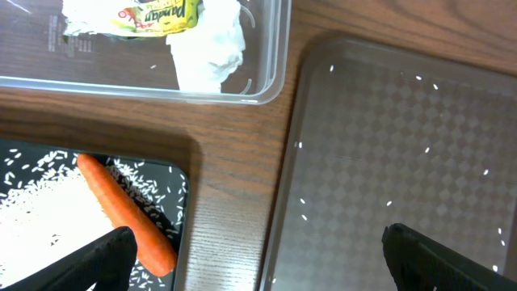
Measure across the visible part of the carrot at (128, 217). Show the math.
Real size ≈ 14.1 cm
Opposite edges: (80, 153), (169, 272)
Size in the image = √((169 − 80)² + (272 − 153)²) = 149 px
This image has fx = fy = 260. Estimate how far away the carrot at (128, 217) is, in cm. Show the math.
Depth = focal length × real size / size in the image = 260 × 14.1 / 149 = 24.6 cm
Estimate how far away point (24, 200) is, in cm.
25.5
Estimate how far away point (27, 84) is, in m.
0.255
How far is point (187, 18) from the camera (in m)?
0.229
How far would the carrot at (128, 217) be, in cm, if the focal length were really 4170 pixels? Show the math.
Depth = focal length × real size / size in the image = 4170 × 14.1 / 149 = 394.6 cm
